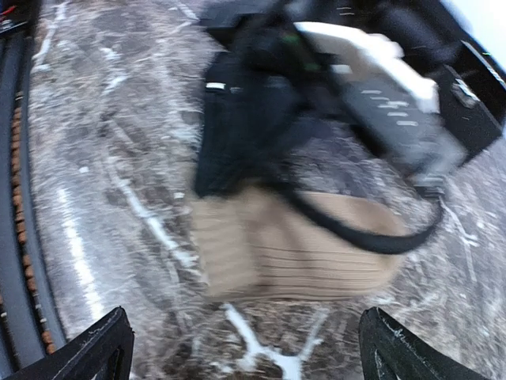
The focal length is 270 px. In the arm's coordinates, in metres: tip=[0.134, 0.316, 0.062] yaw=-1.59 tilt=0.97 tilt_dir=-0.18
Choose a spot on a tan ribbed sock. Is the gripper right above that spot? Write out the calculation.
Tan ribbed sock: pixel (262, 251)
Going straight down, the gripper lands at: (224, 327)
Error right in the image: about 0.021 m
Error up in the image: about 0.045 m
Image right, in the arm's axes = (cos(yaw), sin(yaw)) = (cos(-1.59), sin(-1.59)) = (-0.019, -1.000)
Image up, in the arm's axes = (-sin(yaw), cos(yaw)) = (1.000, -0.019)
Move = error right * image right + error up * image up = 0.021 * (-0.019, -1.000) + 0.045 * (1.000, -0.019) = (0.045, -0.022) m
Target = tip + move = (0.134, 0.316) + (0.045, -0.022) = (0.179, 0.294) m
Distance to move = sqrt(0.045^2 + (-0.022)^2) = 0.050 m
Lined up (within 0.02 m)? 0.050 >= 0.02, so no
